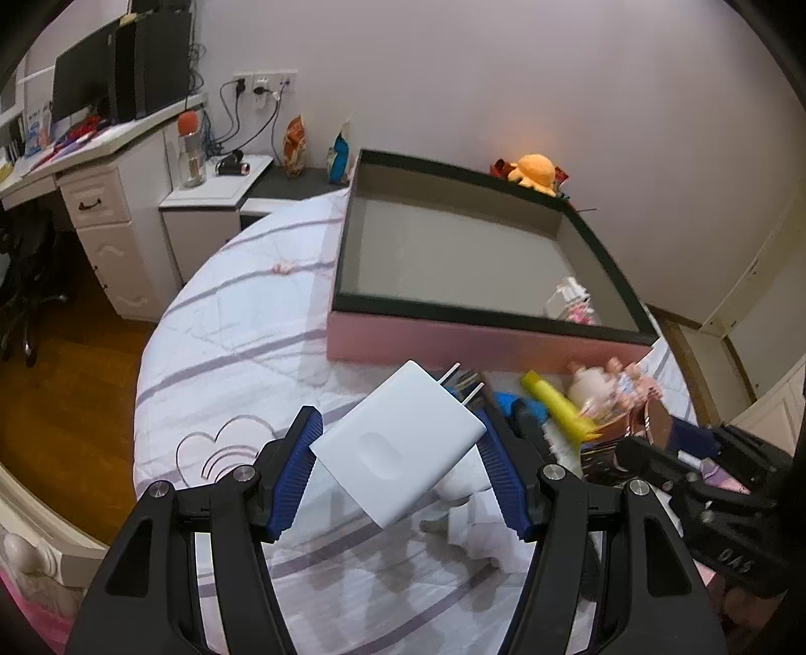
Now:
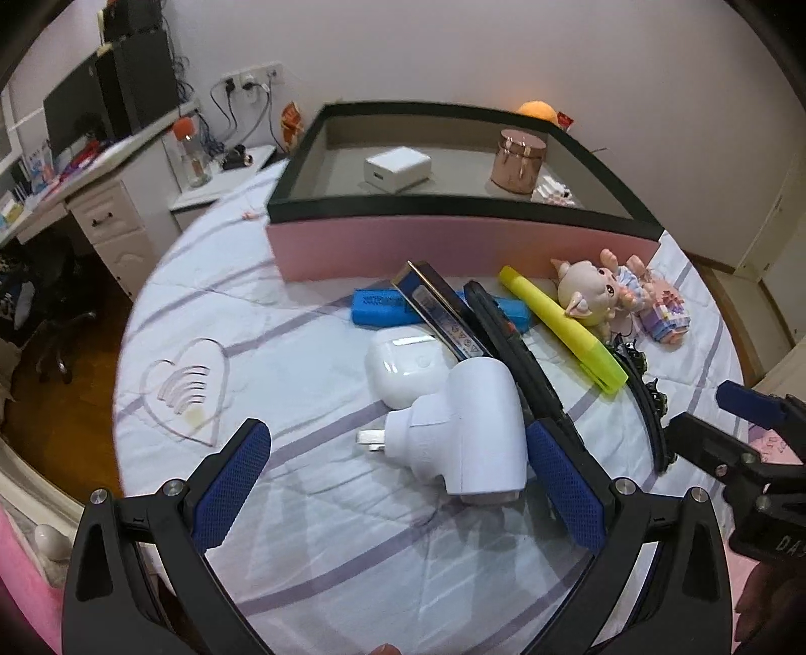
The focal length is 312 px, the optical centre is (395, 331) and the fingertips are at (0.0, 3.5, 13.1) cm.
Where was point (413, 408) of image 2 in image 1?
[471, 503]
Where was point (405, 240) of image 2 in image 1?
[451, 341]
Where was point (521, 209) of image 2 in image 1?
[553, 326]
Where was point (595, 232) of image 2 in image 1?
[606, 343]
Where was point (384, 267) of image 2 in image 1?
[427, 361]
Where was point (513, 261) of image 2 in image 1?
[535, 362]
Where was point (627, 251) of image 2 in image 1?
[628, 358]
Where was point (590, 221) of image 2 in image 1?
[605, 335]
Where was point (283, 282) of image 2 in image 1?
[327, 360]
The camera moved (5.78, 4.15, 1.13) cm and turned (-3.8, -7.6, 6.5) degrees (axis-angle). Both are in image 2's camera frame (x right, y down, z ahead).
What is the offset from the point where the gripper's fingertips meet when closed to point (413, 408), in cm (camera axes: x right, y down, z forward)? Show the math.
Same point in image 1: (471, 503)
Lens distortion: too large to triangulate
Estimated depth ≈ 11.8 cm
Right of the camera = (x - centre x) × depth / focal length = (413 - 395) × 11.8 / 312 = 0.7 cm
Down from the camera = (y - centre y) × depth / focal length = (408 - 331) × 11.8 / 312 = 2.9 cm
From the fingertips = (right, down, depth) - fingertips = (0.7, 2.9, 11.8) - (0.0, 3.5, 13.1) = (0.7, -0.6, -1.3) cm
Between the fingers? yes
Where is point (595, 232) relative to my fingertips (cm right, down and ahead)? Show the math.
Same point in image 1: (606, 343)
Lens distortion: too large to triangulate
Estimated depth ≈ 16.6 cm
Right of the camera ≈ 13.1 cm
Down from the camera ≈ -6.5 cm
From the fingertips = (right, down, depth) - fingertips = (13.1, -6.5, 16.6) - (0.0, 3.5, 13.1) = (13.1, -10.0, 3.5) cm
Between the fingers? no
